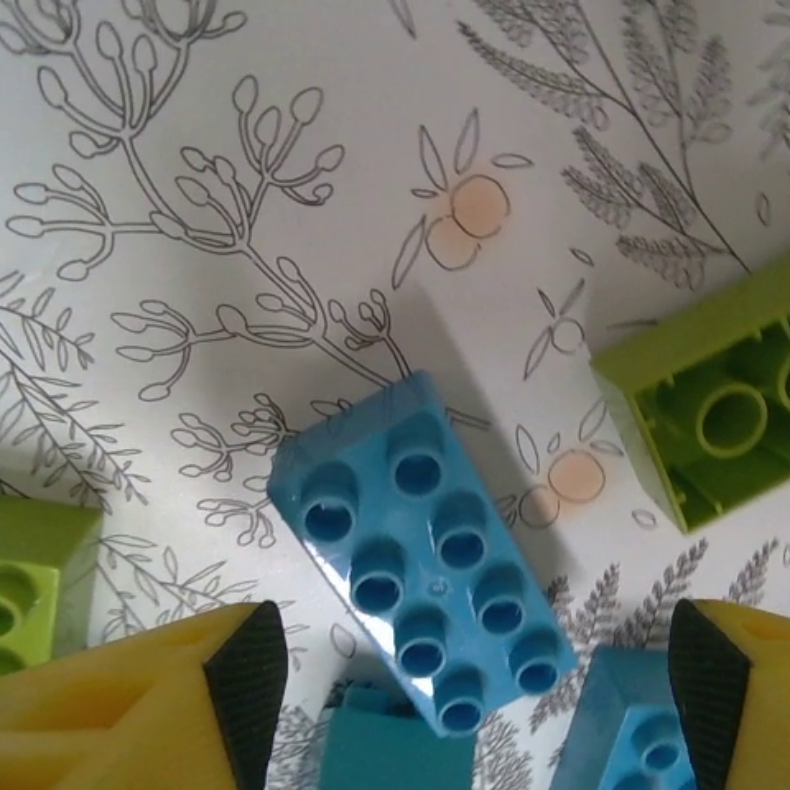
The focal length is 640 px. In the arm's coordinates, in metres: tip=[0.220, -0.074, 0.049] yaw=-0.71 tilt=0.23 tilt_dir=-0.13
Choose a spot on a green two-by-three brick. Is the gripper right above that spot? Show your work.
Green two-by-three brick: pixel (15, 560)
Going straight down, the gripper lands at: (457, 568)
Offset right in the picture ≈ -0.070 m
Offset up in the picture ≈ 0.007 m
Picture right, in the arm's axes = (cos(yaw), sin(yaw)) = (cos(-0.71), sin(-0.71)) = (0.758, -0.652)
Picture up, in the arm's axes = (-sin(yaw), cos(yaw)) = (0.652, 0.758)
Move = offset right · picture right + offset up · picture up = -0.070 · (0.758, -0.652) + 0.007 · (0.652, 0.758) = (-0.048, 0.051) m
New position = tip + move = (0.220, -0.074) + (-0.048, 0.051) = (0.172, -0.023) m
Length of the move = √((-0.048)² + 0.051²) = 0.070 m
Lined up (within 0.02 m)? 0.070 ≥ 0.02, so no
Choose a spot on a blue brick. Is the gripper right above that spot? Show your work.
Blue brick: pixel (381, 492)
Going straight down, the gripper lands at: (457, 568)
Offset right in the picture ≈ -0.011 m
Offset up in the picture ≈ 0.013 m
Picture right, in the arm's axes = (cos(yaw), sin(yaw)) = (cos(-0.71), sin(-0.71)) = (0.758, -0.652)
Picture up, in the arm's axes = (-sin(yaw), cos(yaw)) = (0.652, 0.758)
Move = offset right · picture right + offset up · picture up = -0.011 · (0.758, -0.652) + 0.013 · (0.652, 0.758) = (0.000, 0.017) m
New position = tip + move = (0.220, -0.074) + (0.000, 0.017) = (0.220, -0.057) m
Length of the move = √(0.000² + 0.017²) = 0.017 m
Lined up (within 0.02 m)? 0.017 < 0.02, so yes
